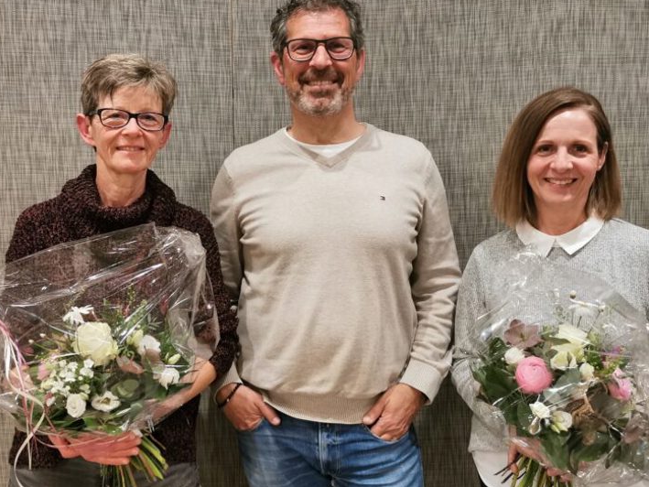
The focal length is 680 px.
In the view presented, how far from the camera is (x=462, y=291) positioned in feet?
6.14

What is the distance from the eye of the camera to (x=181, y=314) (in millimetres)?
1561

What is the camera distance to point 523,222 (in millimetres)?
1855

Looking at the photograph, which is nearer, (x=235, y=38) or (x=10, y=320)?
(x=10, y=320)

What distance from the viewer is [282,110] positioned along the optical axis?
219 centimetres

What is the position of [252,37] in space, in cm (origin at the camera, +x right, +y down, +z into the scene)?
(-23, -66, 215)

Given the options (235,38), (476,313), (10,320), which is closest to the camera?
(10,320)

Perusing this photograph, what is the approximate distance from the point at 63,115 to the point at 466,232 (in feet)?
4.46

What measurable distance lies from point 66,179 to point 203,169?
1.45ft

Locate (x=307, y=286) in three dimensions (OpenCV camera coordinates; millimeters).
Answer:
(-47, 112, 1785)

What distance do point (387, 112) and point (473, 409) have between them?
3.23 ft

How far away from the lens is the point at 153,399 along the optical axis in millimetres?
1443

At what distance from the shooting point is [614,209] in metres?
1.82

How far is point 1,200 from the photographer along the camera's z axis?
2.13 m

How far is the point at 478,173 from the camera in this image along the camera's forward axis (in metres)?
2.25

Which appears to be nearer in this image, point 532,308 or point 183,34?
point 532,308

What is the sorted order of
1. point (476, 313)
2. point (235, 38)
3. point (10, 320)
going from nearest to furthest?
point (10, 320) → point (476, 313) → point (235, 38)

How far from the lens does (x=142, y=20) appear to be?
211 cm

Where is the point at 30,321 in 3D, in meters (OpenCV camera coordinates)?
(-0.65, 0.17, 1.48)

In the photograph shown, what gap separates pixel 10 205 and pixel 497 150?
1.59m

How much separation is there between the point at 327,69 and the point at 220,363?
2.69 ft

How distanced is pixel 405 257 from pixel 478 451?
55 cm

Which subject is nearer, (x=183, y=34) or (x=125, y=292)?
(x=125, y=292)
